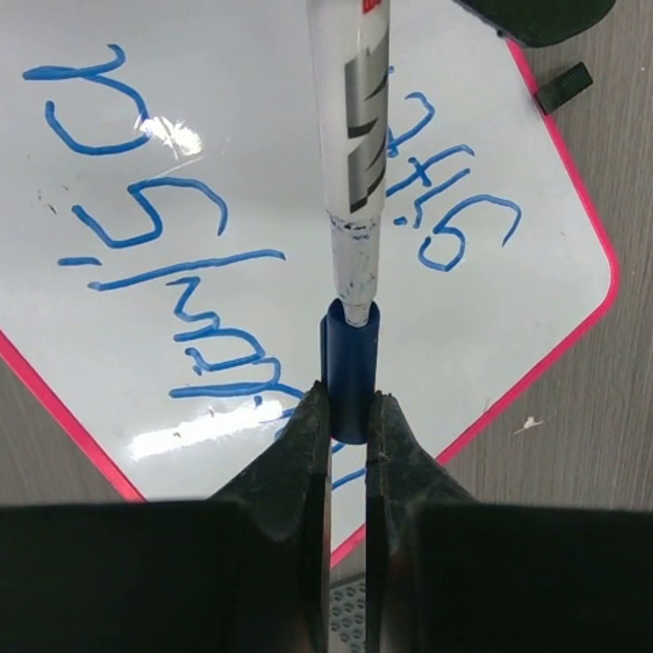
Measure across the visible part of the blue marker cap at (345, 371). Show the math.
True span: about 1.2 cm
Edge pixels: (321, 370), (374, 374)
Span in pixels = sqrt((374 - 321)^2 + (374 - 370)^2) = 53 px
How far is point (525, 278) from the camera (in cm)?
31.5
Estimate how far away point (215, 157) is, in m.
0.24
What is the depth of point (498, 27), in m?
0.07
